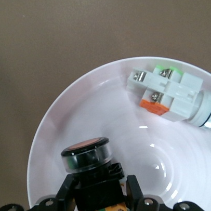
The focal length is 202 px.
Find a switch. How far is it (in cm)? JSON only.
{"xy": [86, 151], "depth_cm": 13.3}
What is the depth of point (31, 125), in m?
0.176
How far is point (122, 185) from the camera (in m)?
0.143
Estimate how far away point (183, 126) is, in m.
0.166
